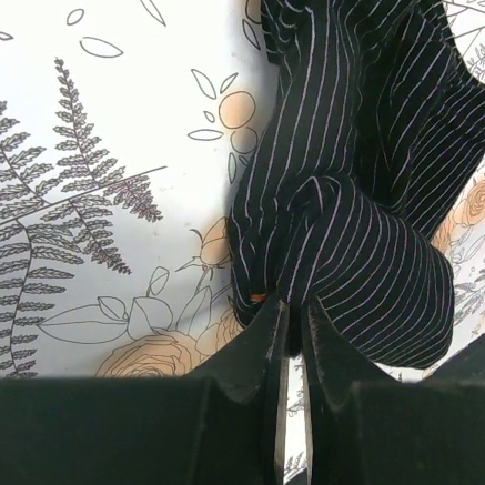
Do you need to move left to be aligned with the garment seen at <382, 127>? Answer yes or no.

no

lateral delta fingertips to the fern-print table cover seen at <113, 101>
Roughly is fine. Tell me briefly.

It comes to 5 cm left.

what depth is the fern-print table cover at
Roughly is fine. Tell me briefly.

Somewhere near 11 cm.

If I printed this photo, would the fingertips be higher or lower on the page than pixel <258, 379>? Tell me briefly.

In the photo, the fingertips appear higher than pixel <258, 379>.

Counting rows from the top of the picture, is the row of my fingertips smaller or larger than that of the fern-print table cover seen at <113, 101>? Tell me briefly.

The row number is larger for the fingertips.

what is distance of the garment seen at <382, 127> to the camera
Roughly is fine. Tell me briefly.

About 14 cm.

